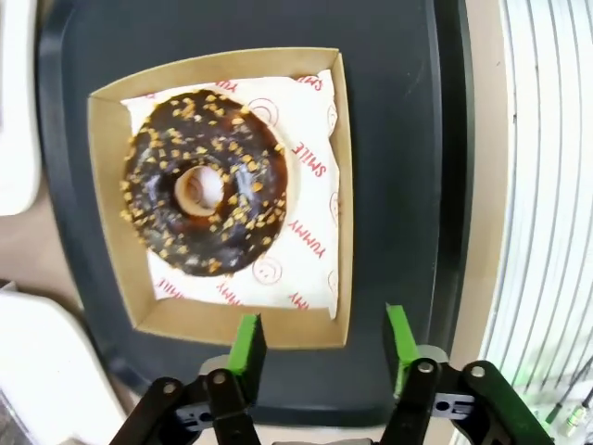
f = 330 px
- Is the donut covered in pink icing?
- No, its icing is dark brown.
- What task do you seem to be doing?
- I seem to be handling a donut in a cardboard box on a tray, perhaps to pick it up or serve it.
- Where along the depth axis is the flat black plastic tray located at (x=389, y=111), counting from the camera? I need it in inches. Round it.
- 6 inches.
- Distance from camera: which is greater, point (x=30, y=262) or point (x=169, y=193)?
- Point (x=30, y=262).
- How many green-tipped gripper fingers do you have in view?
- Two.
